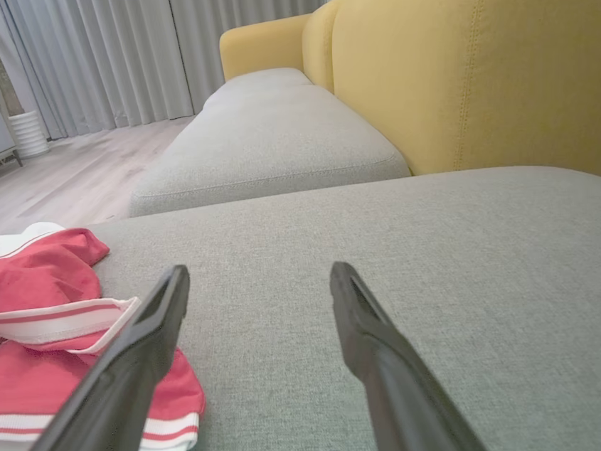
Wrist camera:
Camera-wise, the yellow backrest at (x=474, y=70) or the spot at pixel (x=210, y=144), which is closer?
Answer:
the yellow backrest at (x=474, y=70)
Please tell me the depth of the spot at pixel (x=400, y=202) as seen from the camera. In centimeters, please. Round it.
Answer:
Approximately 39 centimeters.
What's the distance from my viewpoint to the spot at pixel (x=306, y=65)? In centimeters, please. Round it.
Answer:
Close to 230 centimeters.
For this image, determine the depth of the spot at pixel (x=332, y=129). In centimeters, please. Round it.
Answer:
80 centimeters, roughly.
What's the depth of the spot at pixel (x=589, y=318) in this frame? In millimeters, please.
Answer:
Its depth is about 228 millimeters.
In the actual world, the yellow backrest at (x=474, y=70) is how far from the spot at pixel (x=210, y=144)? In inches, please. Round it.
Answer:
The distance is about 20 inches.
